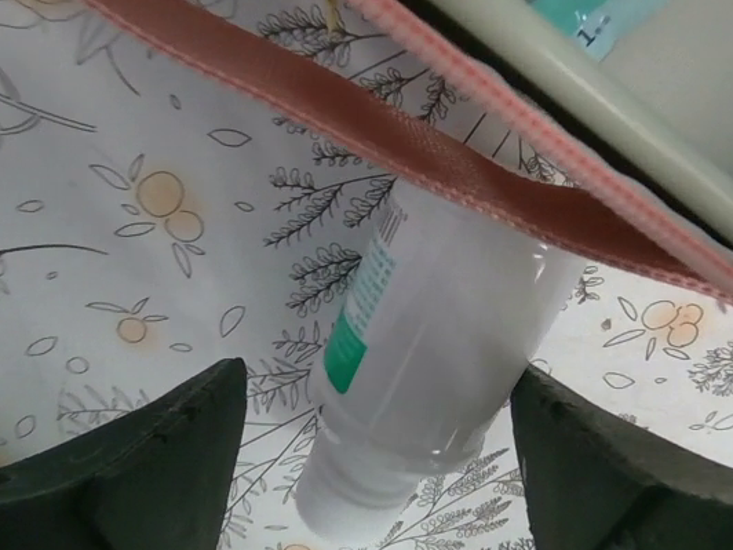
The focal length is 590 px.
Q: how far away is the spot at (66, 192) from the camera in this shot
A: 15.5 cm
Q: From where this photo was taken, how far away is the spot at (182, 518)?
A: 10.1 cm
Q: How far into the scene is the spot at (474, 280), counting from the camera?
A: 11.3 cm
